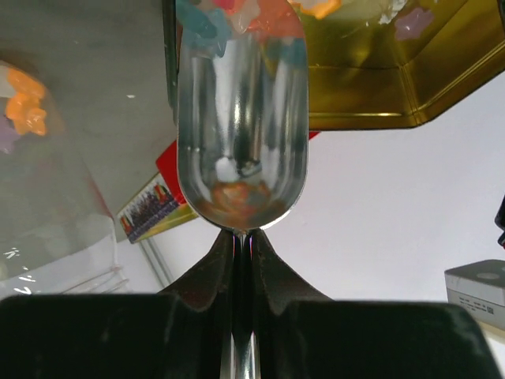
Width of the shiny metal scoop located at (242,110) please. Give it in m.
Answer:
0.053
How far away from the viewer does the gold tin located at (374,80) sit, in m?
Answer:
0.218
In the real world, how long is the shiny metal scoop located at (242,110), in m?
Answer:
0.075
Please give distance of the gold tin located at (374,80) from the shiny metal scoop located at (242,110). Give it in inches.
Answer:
5.5
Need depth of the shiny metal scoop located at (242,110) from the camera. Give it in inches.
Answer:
4.8
